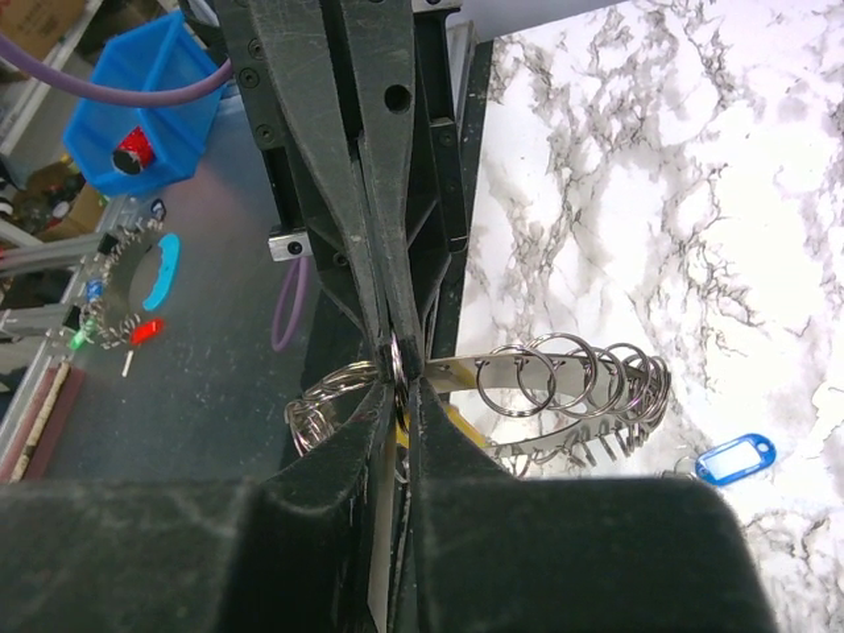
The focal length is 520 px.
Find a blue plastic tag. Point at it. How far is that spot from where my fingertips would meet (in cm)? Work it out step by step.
Where the fingertips would meet: at (404, 387), depth ≈ 14.9 cm
Blue plastic tag: at (740, 458), depth ≈ 32.6 cm
Ahead = object depth - fingertip depth = 32.6 - 14.9 = 17.7 cm
Right of the fingertips ≈ 20.7 cm
Down from the fingertips ≈ 6.9 cm
Distance = √(ahead² + right² + down²) = √(17.7² + 20.7² + 6.9²) = 28.1 cm
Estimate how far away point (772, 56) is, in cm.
45.2
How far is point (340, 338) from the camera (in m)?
0.502
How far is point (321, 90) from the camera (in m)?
0.150
